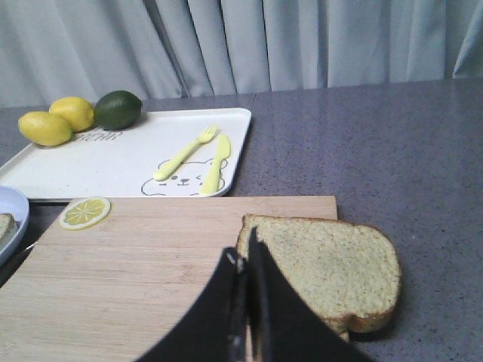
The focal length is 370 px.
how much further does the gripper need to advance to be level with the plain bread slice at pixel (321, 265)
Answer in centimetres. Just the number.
17.4
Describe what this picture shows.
A dark gripper reaches over bread on a cutting board, with a lemon slice nearby and a white tray behind holding yellow fruit, a dark green fruit and yellow cutlery.
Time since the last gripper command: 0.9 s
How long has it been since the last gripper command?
It has been 0.9 s since the last gripper command.
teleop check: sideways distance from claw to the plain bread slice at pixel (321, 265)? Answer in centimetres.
6.6 right
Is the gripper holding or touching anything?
The dark gripper is in front of the bread, but it isn't clear whether it is touching it.
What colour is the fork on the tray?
Pale yellow
